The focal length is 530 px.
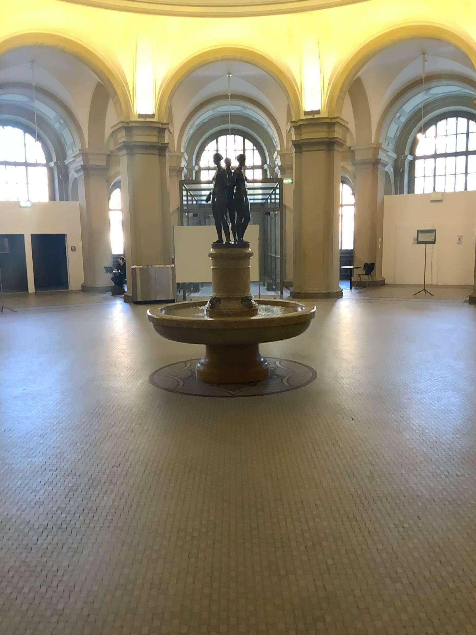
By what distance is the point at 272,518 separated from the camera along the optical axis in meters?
2.95

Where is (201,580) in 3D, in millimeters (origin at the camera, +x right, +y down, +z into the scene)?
(-167, 1243, 2426)

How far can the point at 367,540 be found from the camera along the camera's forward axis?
2.72 m

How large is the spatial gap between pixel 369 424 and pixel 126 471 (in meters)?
2.03

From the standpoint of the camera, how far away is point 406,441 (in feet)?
13.2

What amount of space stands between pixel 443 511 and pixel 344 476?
0.66 meters

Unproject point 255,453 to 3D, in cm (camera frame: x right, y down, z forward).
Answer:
(13, 105, 387)

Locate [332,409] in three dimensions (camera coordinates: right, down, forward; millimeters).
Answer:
(867, 899, 4797)

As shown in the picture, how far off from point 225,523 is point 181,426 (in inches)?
63.5

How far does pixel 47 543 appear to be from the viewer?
2760 mm

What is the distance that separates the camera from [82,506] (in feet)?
10.3

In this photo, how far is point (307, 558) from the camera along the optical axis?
258cm

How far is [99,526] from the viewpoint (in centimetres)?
292

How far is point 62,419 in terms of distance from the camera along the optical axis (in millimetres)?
4633

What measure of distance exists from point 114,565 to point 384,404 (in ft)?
9.92

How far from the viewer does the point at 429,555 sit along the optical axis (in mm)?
2586
